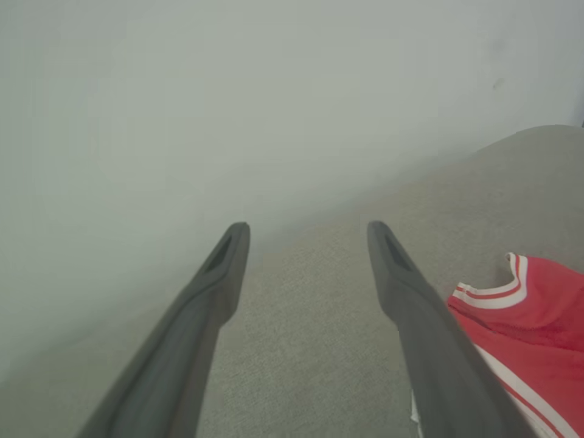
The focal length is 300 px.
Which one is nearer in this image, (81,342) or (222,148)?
(81,342)

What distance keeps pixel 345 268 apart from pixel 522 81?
2.373 feet

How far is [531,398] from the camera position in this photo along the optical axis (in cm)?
20.0

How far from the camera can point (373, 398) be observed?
0.24 metres

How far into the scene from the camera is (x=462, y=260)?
33.2 cm

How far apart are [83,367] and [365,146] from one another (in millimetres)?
554

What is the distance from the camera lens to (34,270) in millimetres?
486

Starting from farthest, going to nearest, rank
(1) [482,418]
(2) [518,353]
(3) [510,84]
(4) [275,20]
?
(3) [510,84] > (4) [275,20] > (2) [518,353] > (1) [482,418]

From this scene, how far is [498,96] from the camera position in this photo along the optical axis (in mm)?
669

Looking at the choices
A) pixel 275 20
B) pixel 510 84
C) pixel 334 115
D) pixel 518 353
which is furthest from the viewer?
pixel 510 84

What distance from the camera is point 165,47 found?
40.0 cm

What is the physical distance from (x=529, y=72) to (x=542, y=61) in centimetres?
5.3

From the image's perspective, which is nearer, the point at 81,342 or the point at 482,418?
the point at 482,418

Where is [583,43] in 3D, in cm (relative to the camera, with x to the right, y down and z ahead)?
(79.9, -48.4, 69.8)

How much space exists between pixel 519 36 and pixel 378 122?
0.41 meters

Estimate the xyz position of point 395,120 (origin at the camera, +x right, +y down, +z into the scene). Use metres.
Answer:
(0.213, -0.204, 0.591)

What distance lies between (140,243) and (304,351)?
36.6 cm

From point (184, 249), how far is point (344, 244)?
12.29 inches

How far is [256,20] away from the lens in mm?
419

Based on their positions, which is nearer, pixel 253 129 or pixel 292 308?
pixel 292 308

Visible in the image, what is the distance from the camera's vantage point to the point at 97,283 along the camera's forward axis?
0.54m

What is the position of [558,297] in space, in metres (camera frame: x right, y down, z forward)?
(0.215, 0.064, 0.218)

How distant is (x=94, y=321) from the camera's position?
0.57 metres
